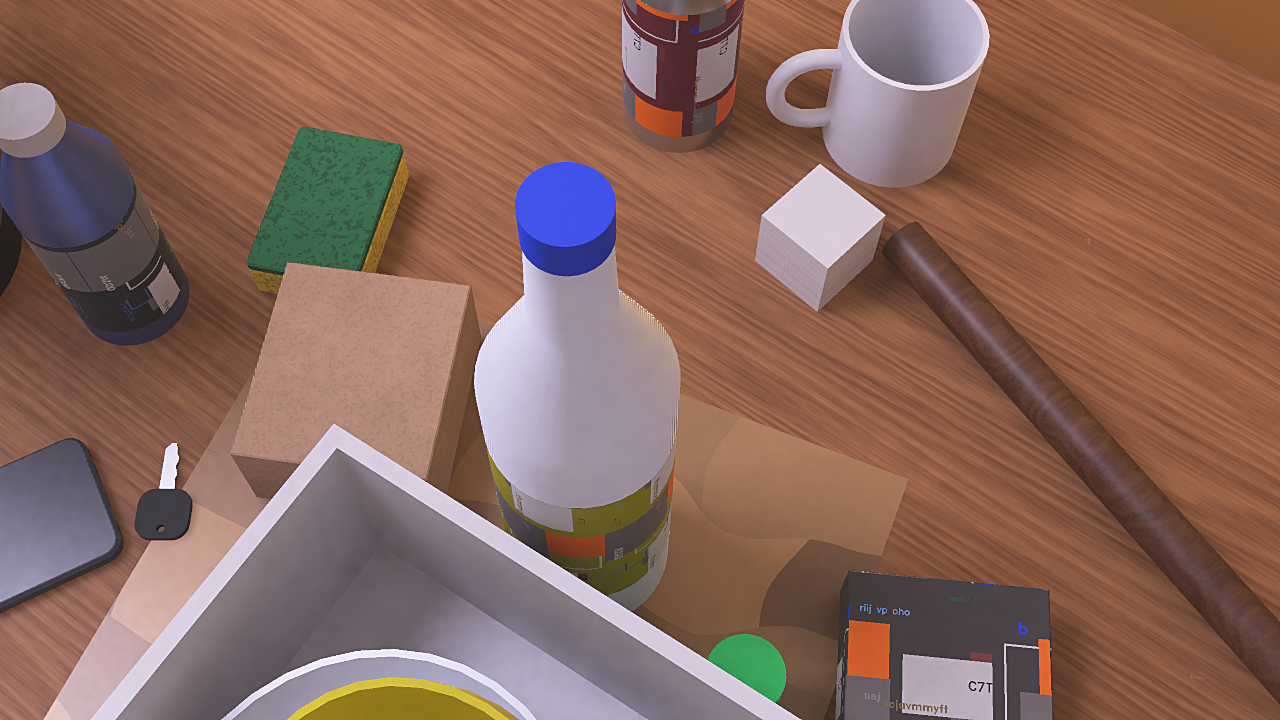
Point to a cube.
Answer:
(818, 237)

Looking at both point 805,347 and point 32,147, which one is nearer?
point 32,147

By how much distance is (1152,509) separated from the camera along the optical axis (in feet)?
2.225

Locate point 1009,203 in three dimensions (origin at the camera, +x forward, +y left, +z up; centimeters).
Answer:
(78.6, -20.2, 8.6)

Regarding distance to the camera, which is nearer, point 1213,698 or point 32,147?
point 32,147

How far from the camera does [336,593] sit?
671 millimetres

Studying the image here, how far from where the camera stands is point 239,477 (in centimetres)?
70.9

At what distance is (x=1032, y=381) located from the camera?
0.709m

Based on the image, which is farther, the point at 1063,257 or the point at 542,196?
the point at 1063,257

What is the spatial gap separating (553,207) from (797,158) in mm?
396

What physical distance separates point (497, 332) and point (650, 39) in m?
0.264

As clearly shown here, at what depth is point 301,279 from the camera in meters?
0.698

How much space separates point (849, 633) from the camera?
0.643m

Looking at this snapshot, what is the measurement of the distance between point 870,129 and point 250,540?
383 mm

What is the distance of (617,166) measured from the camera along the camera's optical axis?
2.610 ft

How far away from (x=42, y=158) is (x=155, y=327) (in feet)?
0.444

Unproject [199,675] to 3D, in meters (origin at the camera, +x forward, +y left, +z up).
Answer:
(0.582, 0.179, -0.128)

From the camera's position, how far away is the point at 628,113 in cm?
79.6
